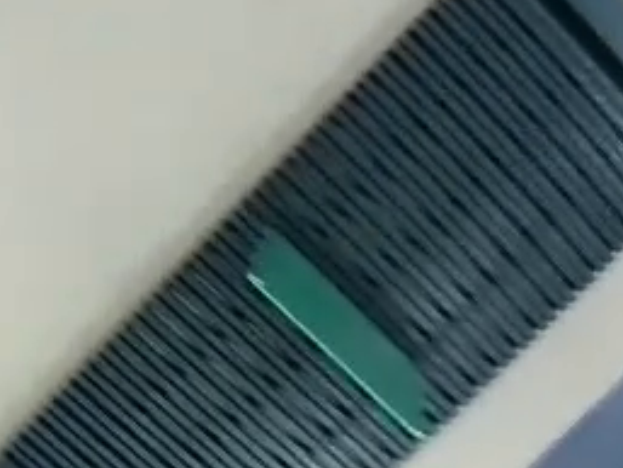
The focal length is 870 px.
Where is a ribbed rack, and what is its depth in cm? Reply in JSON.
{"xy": [500, 149], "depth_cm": 45.4}
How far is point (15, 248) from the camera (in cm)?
49.7
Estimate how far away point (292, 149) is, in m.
0.458
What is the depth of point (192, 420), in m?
0.491
